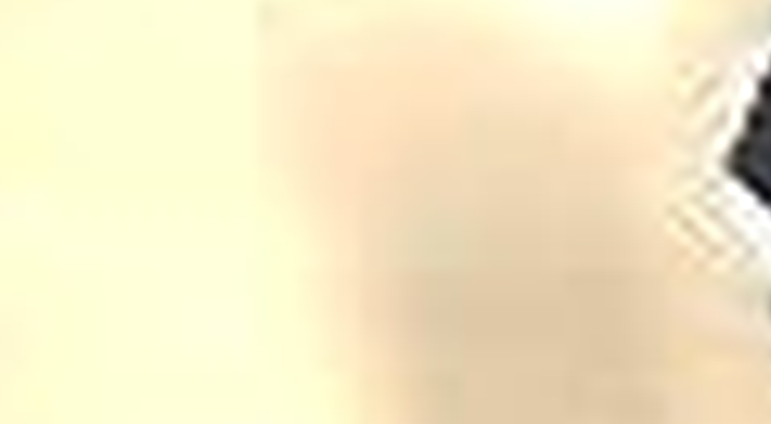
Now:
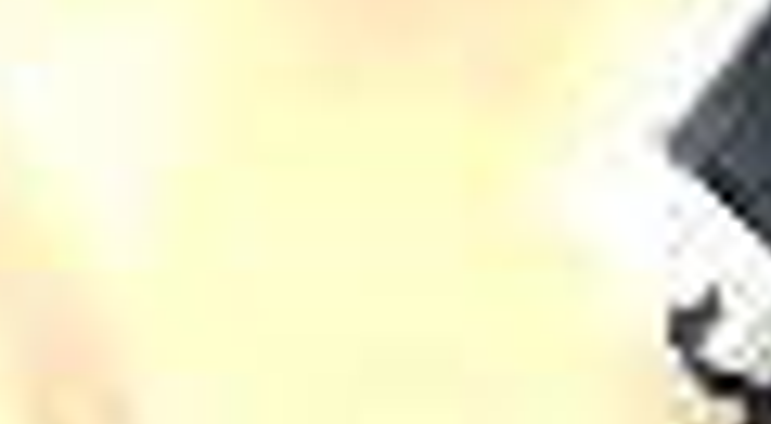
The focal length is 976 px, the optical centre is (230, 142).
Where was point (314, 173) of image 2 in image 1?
out of view
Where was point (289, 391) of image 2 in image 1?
out of view
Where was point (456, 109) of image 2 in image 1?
[20, 9]
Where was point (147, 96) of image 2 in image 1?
out of view
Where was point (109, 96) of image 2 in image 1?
out of view
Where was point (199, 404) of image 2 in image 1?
out of view
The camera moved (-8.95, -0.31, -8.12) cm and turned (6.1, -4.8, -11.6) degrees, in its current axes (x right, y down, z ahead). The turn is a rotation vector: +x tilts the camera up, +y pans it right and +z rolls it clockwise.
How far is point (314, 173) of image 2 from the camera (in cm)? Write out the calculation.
Same point in image 1: out of view, so can't triangulate
Depth ≈ 33.8 cm
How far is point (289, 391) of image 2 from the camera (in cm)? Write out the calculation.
Same point in image 1: out of view, so can't triangulate
Depth ≈ 37.4 cm
